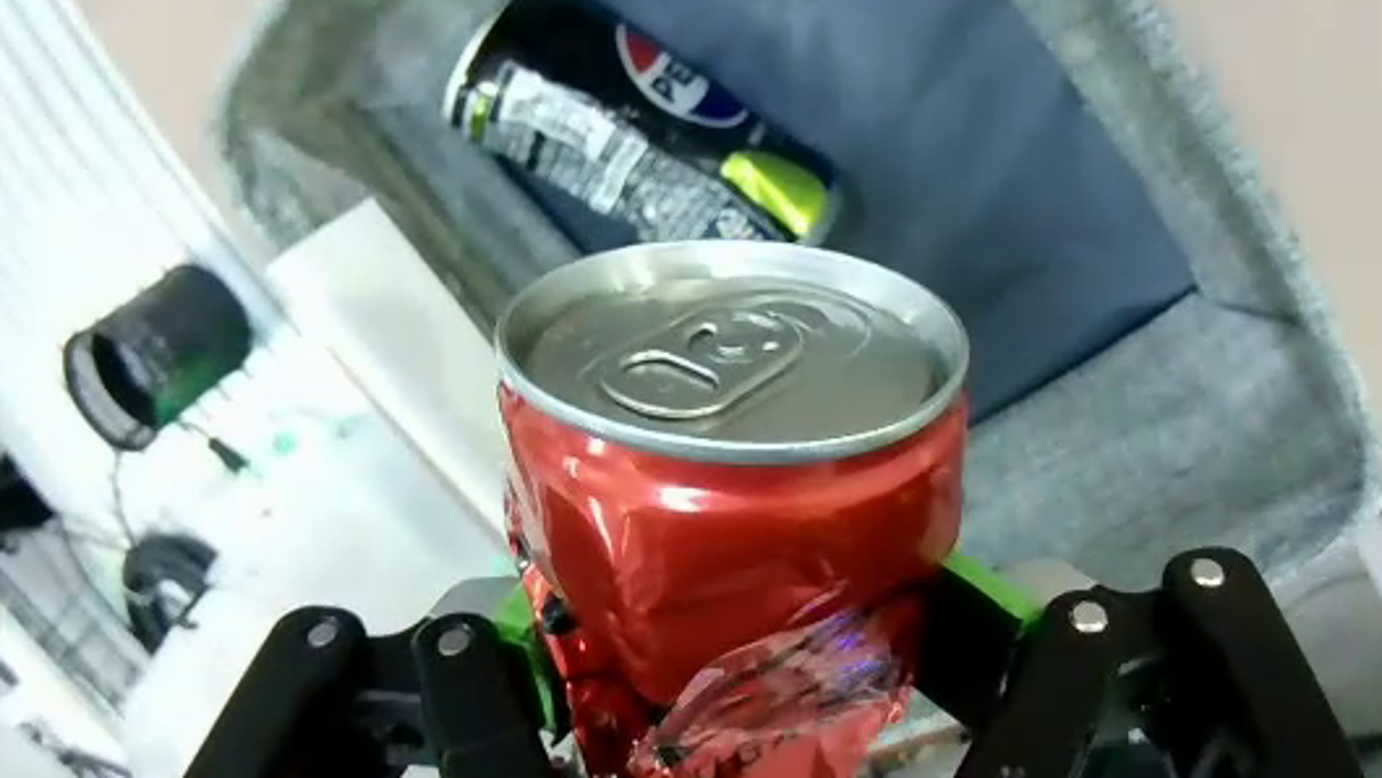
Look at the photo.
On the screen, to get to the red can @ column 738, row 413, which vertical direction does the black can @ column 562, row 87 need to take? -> down
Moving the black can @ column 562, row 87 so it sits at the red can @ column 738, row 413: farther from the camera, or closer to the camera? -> closer
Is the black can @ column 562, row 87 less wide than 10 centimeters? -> yes
